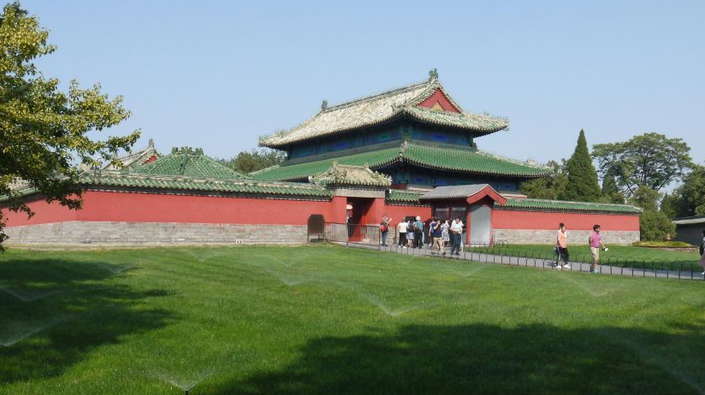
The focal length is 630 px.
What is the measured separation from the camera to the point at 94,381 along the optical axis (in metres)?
6.77

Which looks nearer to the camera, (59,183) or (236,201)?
(59,183)

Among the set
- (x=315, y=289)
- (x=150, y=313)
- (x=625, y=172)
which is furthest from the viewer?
(x=625, y=172)

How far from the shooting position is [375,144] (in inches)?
1656

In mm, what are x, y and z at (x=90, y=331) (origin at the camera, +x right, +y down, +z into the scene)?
(-3751, 1917, 9045)

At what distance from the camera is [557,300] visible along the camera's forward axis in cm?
1335

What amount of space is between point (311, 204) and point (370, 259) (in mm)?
8916

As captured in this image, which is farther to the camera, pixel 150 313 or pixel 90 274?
pixel 90 274

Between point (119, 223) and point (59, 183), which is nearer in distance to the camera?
point (59, 183)

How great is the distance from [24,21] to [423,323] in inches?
334

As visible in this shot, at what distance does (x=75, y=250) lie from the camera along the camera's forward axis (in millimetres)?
23990

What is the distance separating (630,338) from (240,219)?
22.3m

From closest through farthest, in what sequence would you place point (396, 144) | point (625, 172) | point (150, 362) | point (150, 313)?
point (150, 362) → point (150, 313) → point (396, 144) → point (625, 172)

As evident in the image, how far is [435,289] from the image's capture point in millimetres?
14598

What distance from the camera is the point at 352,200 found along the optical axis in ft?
112

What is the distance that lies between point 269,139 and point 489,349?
143ft

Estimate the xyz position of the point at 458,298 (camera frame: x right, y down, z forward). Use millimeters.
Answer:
(2220, 2128, 13131)

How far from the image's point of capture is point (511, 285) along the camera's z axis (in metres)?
15.8

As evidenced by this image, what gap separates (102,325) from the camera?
949 cm

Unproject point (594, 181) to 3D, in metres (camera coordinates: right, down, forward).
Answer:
(22.11, -1.45, 57.12)

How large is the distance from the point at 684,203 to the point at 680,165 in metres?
19.6

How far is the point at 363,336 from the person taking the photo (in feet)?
29.9

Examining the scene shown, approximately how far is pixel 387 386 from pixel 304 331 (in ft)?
9.57
